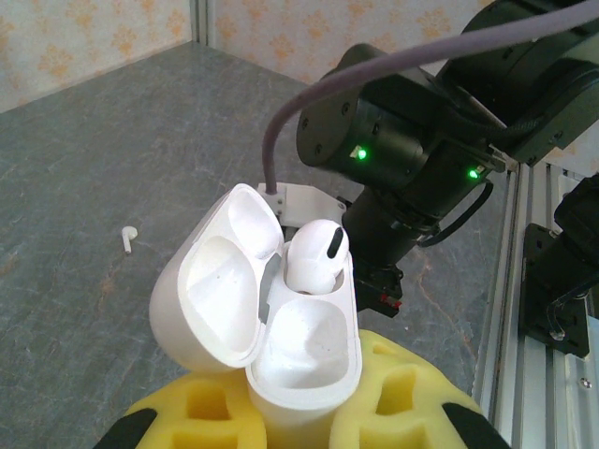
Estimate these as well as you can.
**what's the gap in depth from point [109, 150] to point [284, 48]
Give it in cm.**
27.0

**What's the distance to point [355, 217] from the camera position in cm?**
27.4

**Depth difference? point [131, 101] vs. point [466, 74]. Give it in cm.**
37.9

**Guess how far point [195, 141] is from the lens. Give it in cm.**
55.2

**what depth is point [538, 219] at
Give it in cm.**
55.2

